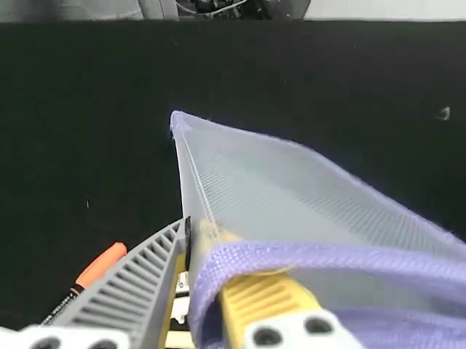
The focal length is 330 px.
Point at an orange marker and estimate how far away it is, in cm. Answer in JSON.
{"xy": [113, 250], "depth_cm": 24.0}
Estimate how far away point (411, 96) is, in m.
0.406
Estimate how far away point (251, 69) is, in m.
0.394
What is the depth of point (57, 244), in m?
0.262
